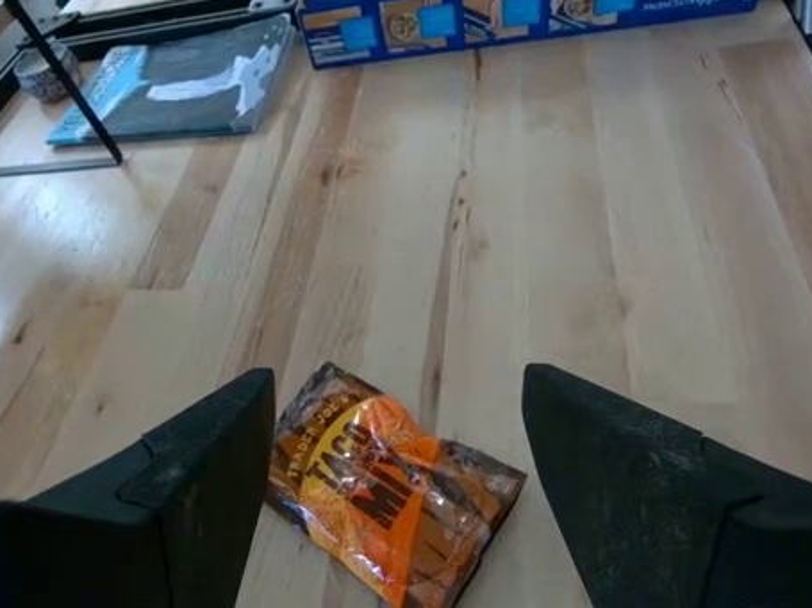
- the crinkled orange foil packet offset from gripper (L/R): Right: 0.015 m
- the crinkled orange foil packet ahead of fingertips along the gripper's axis: 0.111 m
